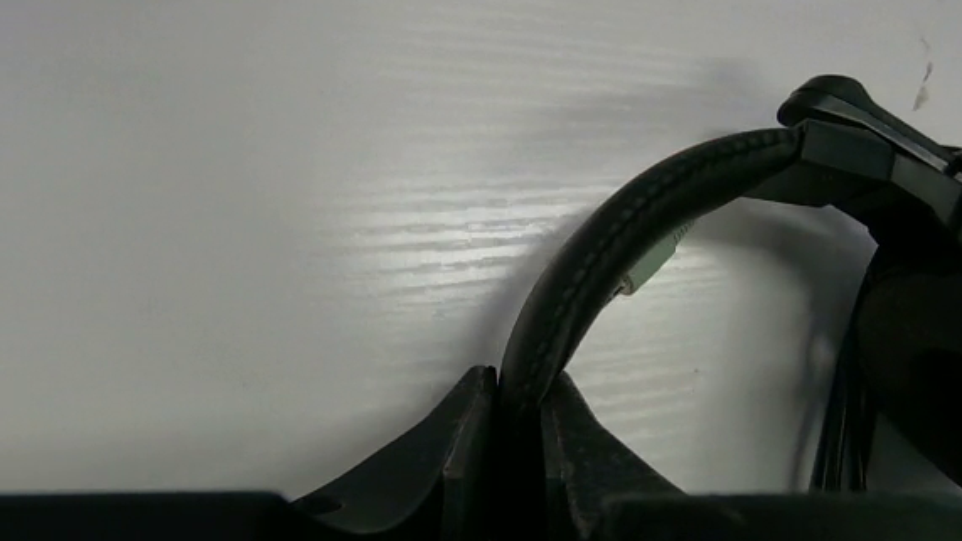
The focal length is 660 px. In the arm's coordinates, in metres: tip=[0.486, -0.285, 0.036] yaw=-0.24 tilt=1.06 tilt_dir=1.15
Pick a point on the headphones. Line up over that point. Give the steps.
Headphones: pixel (961, 342)
Spot straight below the gripper: (518, 381)
Offset right in the image: about 0.102 m
Offset up in the image: about 0.008 m
Image right, in the arm's axes = (cos(yaw), sin(yaw)) = (cos(-0.24), sin(-0.24)) = (0.971, -0.238)
Image up, in the arm's axes = (-sin(yaw), cos(yaw)) = (0.238, 0.971)
Move = offset right * image right + offset up * image up = 0.102 * (0.971, -0.238) + 0.008 * (0.238, 0.971) = (0.101, -0.017) m
Target = tip + move = (0.486, -0.285) + (0.101, -0.017) = (0.587, -0.302) m
Length of the move = sqrt(0.101^2 + (-0.017)^2) = 0.102 m
Lined up before the move (within 0.02 m)? 0.102 >= 0.02, so no
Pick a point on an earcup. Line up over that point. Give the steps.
Earcup: pixel (915, 317)
Spot straight below the gripper: (518, 381)
Offset right in the image: about 0.099 m
Offset up in the image: about 0.015 m
Image right, in the arm's axes = (cos(yaw), sin(yaw)) = (cos(-0.24), sin(-0.24)) = (0.971, -0.238)
Image up, in the arm's axes = (-sin(yaw), cos(yaw)) = (0.238, 0.971)
Move = offset right * image right + offset up * image up = 0.099 * (0.971, -0.238) + 0.015 * (0.238, 0.971) = (0.100, -0.009) m
Target = tip + move = (0.486, -0.285) + (0.100, -0.009) = (0.586, -0.294) m
Length of the move = sqrt(0.100^2 + (-0.009)^2) = 0.100 m
Lined up before the move (within 0.02 m)? 0.100 >= 0.02, so no
